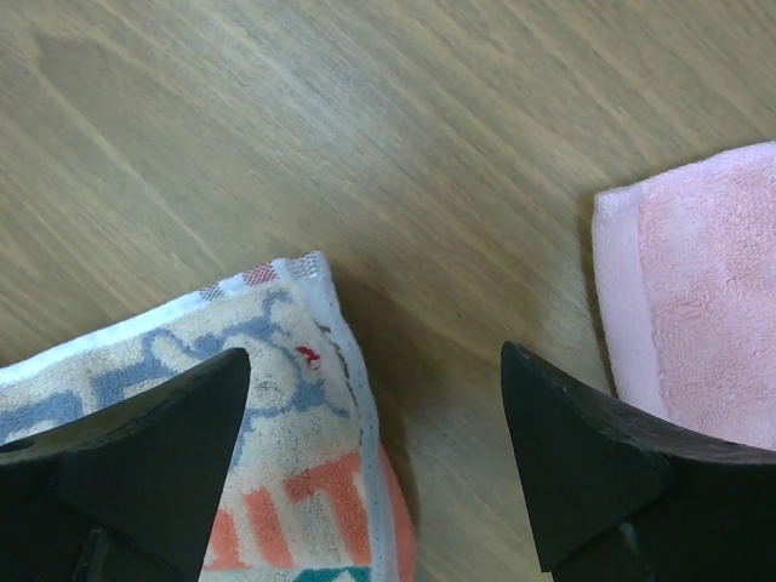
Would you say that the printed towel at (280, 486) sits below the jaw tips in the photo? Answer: Yes
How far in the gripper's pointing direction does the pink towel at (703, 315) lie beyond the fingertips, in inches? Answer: Around 0.3 inches
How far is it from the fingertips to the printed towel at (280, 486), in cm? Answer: Around 6.8 centimetres
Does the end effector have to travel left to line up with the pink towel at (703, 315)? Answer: No
